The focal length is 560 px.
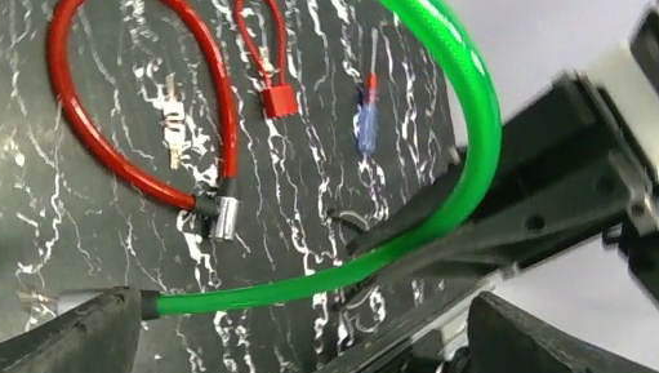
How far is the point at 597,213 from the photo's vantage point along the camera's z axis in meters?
0.239

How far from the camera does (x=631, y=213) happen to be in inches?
9.52

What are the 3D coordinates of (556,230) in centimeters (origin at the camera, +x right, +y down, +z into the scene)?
(9.9, 1.9, 24.6)

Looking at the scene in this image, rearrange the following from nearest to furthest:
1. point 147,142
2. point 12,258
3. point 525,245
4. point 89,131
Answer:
point 525,245 → point 12,258 → point 89,131 → point 147,142

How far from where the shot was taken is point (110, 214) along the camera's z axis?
45.4 centimetres

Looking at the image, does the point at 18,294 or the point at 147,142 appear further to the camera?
the point at 147,142

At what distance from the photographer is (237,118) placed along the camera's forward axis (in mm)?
569

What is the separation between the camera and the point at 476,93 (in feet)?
0.612

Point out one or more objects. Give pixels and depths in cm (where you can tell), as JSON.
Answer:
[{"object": "cable", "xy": [444, 34]}, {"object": "small red padlock", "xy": [272, 98], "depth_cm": 58.7}]

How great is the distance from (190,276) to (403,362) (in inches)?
14.13

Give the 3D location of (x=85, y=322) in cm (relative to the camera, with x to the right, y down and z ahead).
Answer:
(-5.0, 2.8, 11.1)

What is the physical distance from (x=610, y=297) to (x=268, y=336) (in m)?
0.560

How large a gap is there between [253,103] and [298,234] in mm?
149

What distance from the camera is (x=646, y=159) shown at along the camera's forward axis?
24.1cm

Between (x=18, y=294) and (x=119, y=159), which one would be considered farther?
(x=119, y=159)

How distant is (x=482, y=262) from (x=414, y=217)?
0.133 feet

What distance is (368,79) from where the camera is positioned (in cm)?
74.2

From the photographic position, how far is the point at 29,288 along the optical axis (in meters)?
0.399
